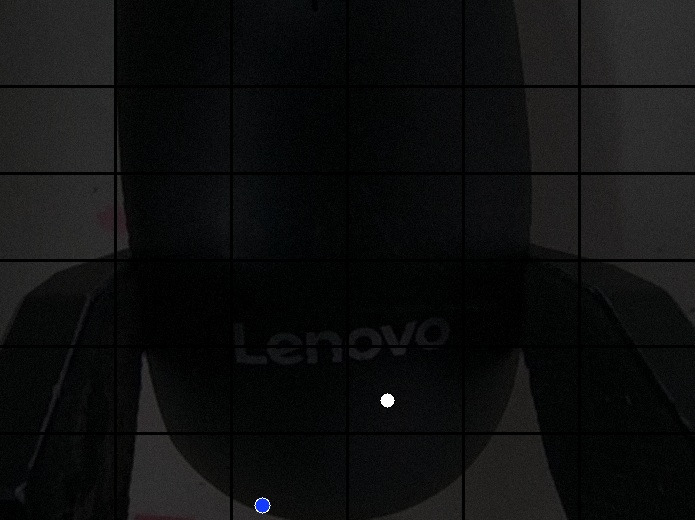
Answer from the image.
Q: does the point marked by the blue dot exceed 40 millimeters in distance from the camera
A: yes
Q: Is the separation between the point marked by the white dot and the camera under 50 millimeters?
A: no
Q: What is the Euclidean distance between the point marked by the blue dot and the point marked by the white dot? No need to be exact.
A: 24 millimeters
